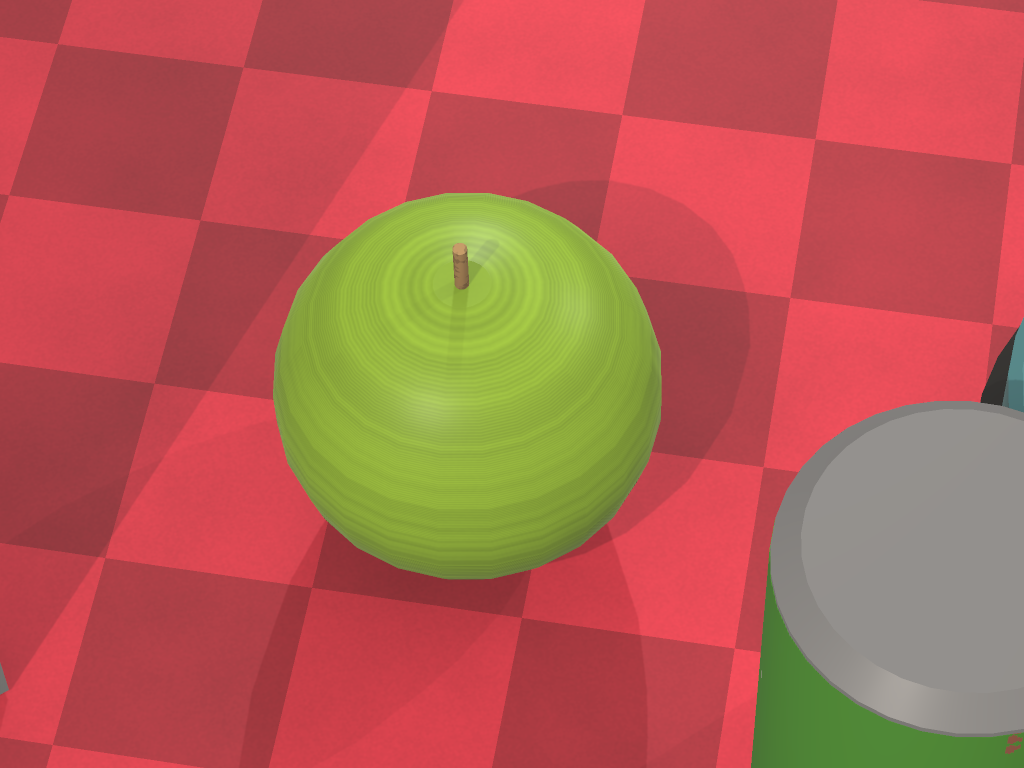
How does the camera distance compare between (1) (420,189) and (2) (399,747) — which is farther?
(1) (420,189)

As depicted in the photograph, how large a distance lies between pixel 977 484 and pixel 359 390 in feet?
0.45

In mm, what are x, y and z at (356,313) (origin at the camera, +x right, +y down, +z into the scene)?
(-27, -12, 563)

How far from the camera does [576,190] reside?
65.1 centimetres

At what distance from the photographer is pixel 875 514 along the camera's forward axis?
1.484 ft

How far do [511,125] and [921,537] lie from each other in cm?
22.9

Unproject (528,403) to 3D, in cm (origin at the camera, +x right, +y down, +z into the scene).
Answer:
(0.3, 0.3, 55.5)

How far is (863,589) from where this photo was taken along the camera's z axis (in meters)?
0.45

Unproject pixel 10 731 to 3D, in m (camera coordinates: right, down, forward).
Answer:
(-0.090, 0.062, 0.588)

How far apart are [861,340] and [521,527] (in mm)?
98

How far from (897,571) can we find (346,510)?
147 millimetres

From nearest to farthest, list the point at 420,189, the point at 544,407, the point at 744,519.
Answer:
the point at 544,407, the point at 744,519, the point at 420,189

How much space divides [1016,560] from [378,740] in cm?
17.0

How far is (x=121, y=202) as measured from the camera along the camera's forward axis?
2.138 feet

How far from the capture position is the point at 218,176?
65.5 centimetres

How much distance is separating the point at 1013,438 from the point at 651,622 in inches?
5.89

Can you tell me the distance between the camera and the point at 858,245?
0.64 m

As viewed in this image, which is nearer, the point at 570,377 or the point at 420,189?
the point at 570,377

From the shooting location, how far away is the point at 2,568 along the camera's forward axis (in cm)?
60.6

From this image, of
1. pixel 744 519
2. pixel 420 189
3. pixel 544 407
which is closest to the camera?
pixel 544 407

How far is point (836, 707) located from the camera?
0.45m

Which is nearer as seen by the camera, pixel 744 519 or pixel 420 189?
pixel 744 519

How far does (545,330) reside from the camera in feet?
1.83
